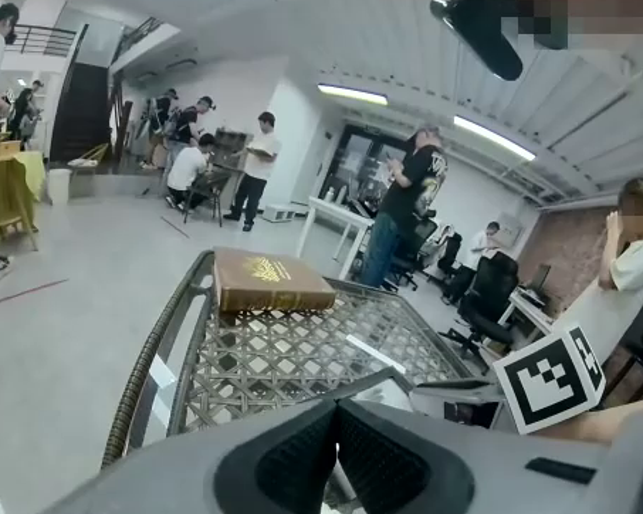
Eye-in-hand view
How much distance separates the camera from point (198,156)?

265 centimetres.

From the camera, how far is point (369,128)?

478 centimetres.

What's the distance from my viewpoint to point (278,301)?

36 centimetres.

From the camera's viewpoint, is point (422,237) closer in than point (418,399)? True or false?

False.

dist point (237,205) to point (418,399)?

326 centimetres.

Find which of point (288,470) and point (237,205) lies farther from the camera.

Point (237,205).

Estimate the true distance between point (422,237) and point (288,470).

262 centimetres.

